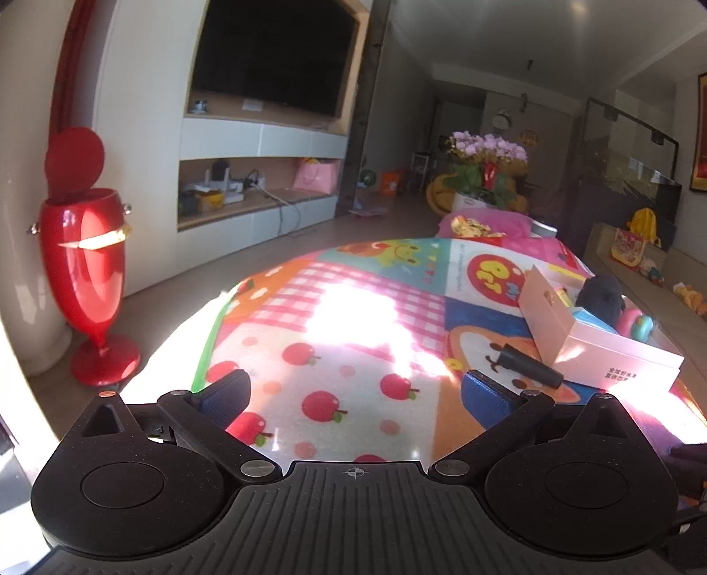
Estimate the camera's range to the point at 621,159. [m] 1.869 metres
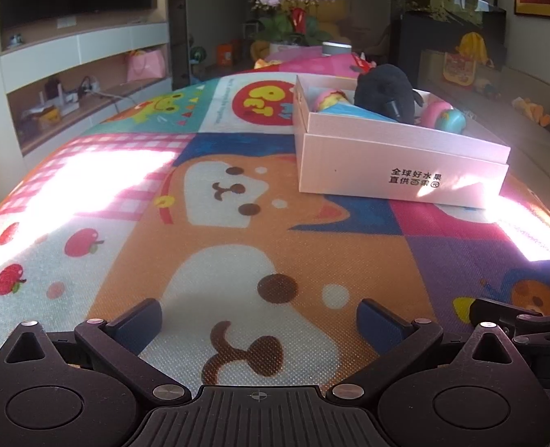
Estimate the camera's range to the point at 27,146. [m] 1.126 metres
